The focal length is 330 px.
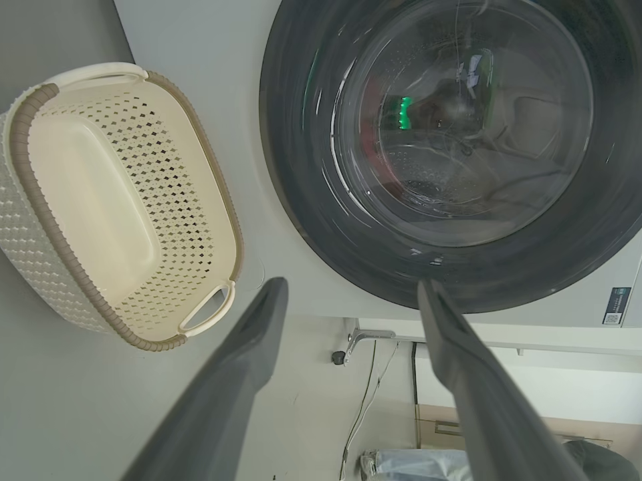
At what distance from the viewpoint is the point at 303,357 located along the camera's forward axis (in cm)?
112.0

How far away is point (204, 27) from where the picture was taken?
16.51 inches

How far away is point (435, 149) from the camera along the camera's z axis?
43.3 centimetres

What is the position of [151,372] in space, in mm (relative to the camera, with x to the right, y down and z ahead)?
(-273, 214, 546)

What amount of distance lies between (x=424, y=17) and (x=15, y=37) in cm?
47.4

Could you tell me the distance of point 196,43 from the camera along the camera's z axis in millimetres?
430

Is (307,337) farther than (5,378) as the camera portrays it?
Yes

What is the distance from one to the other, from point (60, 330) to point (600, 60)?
2.297ft

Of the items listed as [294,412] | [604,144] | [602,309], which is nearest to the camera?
[604,144]

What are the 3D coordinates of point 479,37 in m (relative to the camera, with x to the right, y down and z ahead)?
(0.183, -0.236, 0.365)

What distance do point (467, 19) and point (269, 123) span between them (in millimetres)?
254

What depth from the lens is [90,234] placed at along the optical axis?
0.470 meters

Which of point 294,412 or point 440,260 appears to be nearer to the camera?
point 440,260

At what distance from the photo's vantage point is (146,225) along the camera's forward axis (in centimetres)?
50.3

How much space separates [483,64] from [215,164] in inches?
14.04

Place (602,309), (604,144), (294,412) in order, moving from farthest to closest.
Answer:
(294,412)
(602,309)
(604,144)

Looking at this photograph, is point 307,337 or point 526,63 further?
point 307,337

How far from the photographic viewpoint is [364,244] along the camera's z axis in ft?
1.522

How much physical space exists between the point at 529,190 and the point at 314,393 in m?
1.064

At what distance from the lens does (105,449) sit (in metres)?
0.459

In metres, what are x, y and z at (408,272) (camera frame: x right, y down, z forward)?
(0.124, 0.046, 0.449)

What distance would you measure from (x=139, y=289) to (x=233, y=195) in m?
0.198

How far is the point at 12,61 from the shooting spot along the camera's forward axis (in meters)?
0.401
